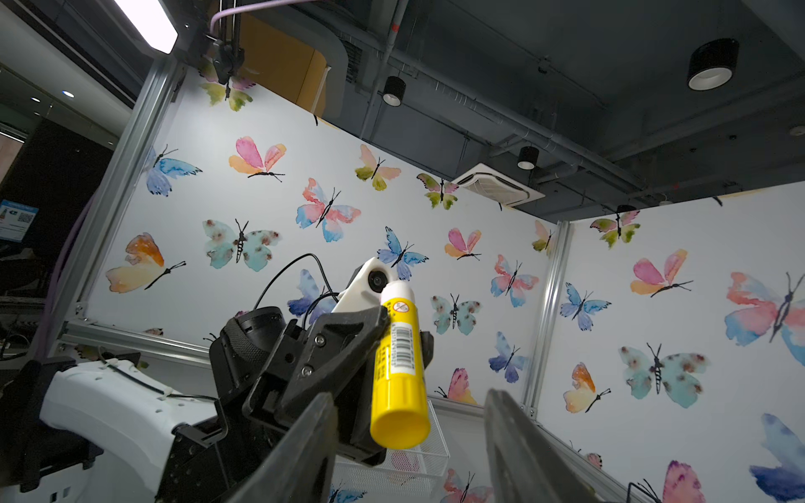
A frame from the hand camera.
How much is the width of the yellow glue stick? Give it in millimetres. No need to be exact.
About 23mm
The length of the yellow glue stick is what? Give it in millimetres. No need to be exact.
About 95mm
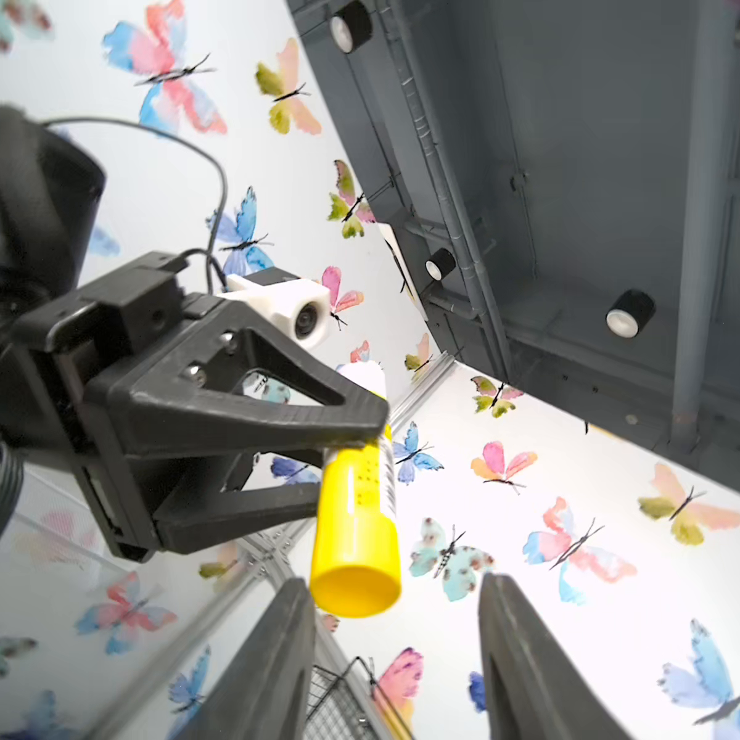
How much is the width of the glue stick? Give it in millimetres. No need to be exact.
About 21mm
